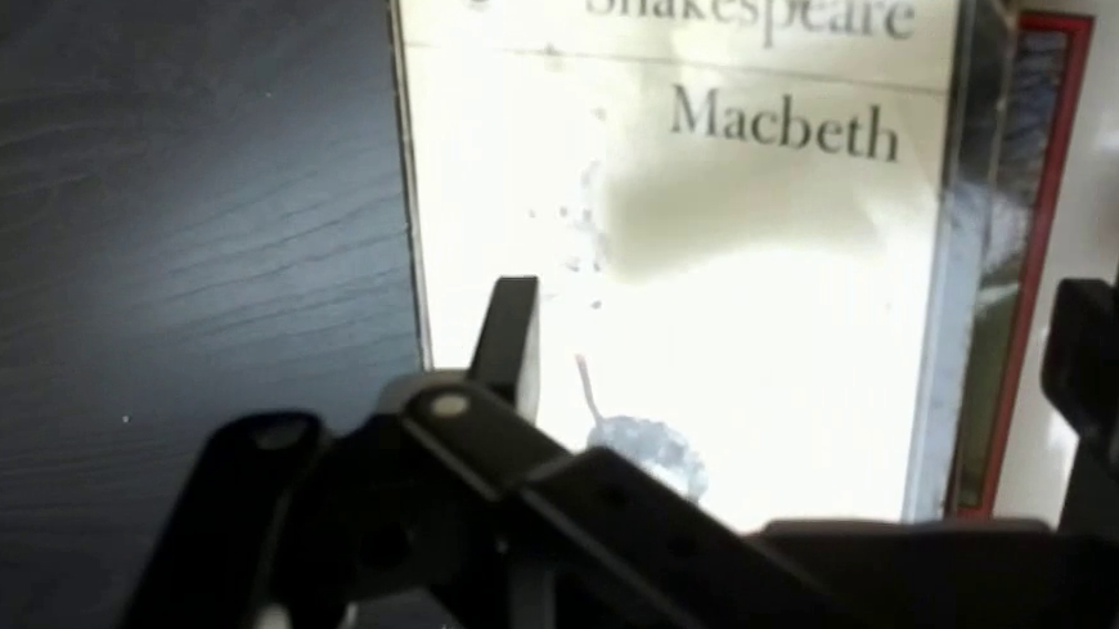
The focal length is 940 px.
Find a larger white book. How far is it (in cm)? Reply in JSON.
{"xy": [705, 43], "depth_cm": 15.5}
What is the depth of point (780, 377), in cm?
17.0
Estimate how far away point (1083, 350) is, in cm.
14.9
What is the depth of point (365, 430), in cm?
11.9
